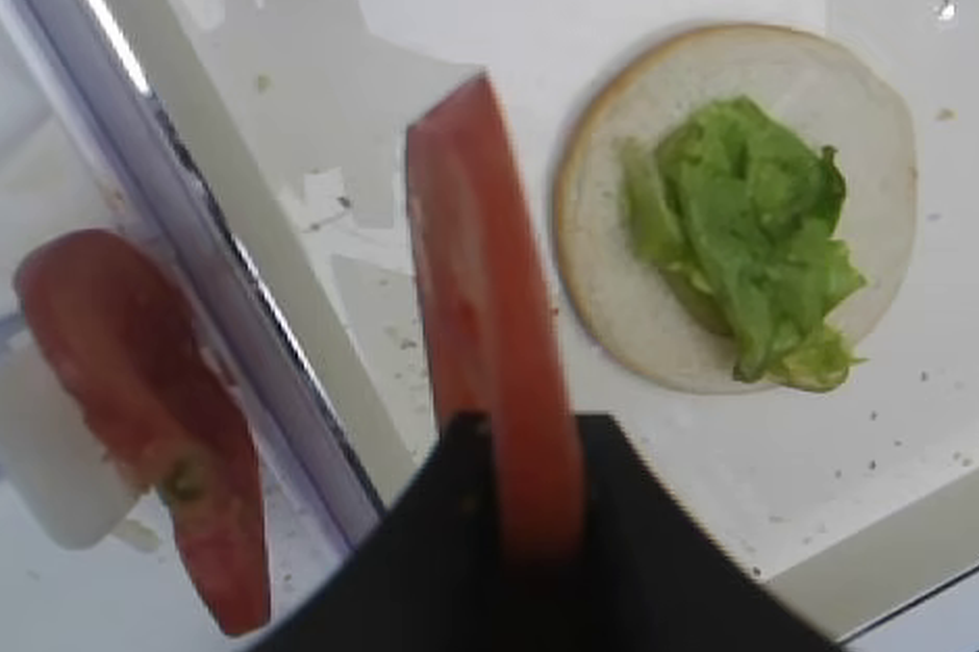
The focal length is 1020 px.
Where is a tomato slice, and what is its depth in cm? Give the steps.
Pixel: (111, 321)
Edges: (58, 239), (266, 566)
Apparent size = √((266 − 58)² + (566 − 239)²) = 388 px
True size ≈ 7.6 cm
Distance from the camera = focal length × true size ÷ apparent size = 1020 × 7.6 ÷ 388 = 20.0 cm
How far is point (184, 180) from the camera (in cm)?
22.3
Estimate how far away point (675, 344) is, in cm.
25.7
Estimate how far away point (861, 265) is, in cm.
26.1
